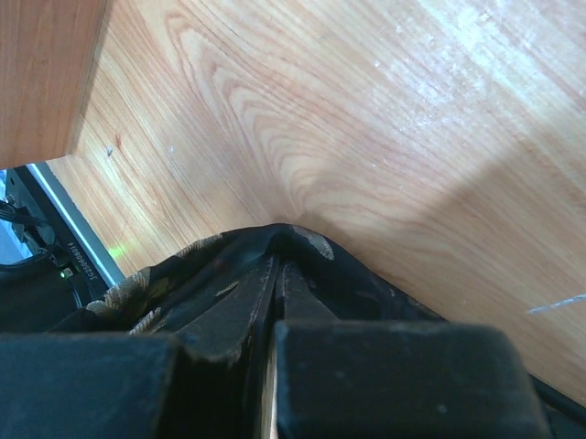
Is the point at <132, 61> in front of the point at <346, 34>, as seen from the camera?
[A] Yes [B] No
[B] No

Report the depth value at the point at <425, 177>.
[A] 7 centimeters [B] 12 centimeters
[B] 12 centimeters

Is the point at <525, 162> nearer than 5 centimeters to the camera or not?
[A] No [B] Yes
[A] No

Quick one: depth of the point at <216, 248>?
[A] 5 centimeters [B] 14 centimeters [C] 8 centimeters
[B] 14 centimeters

How big is the depth gap between the point at <50, 267> and the point at <562, 157>?
[A] 7 centimeters [B] 18 centimeters [C] 11 centimeters
[B] 18 centimeters

